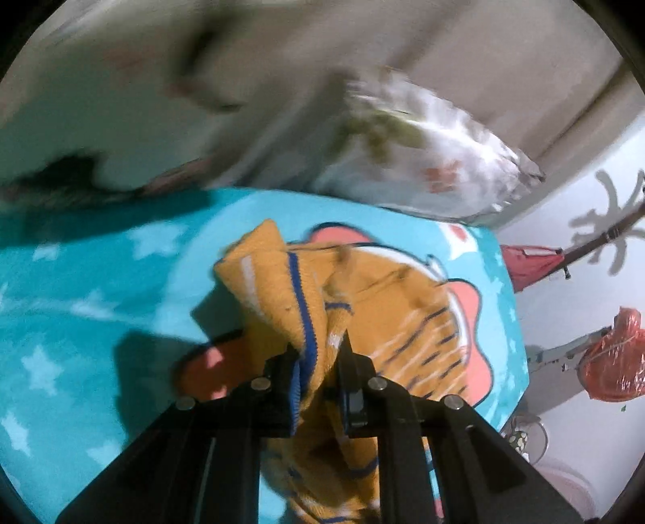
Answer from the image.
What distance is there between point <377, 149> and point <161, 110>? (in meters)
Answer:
0.238
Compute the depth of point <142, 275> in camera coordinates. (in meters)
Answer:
0.196
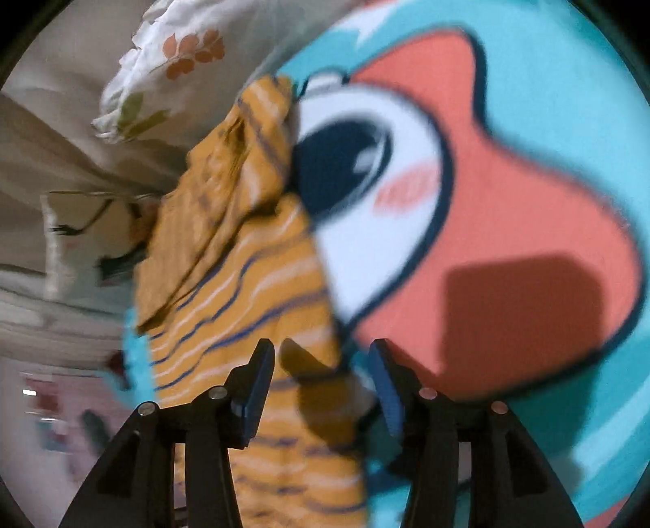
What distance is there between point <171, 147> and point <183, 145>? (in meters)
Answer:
0.052
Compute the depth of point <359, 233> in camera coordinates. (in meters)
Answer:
0.144
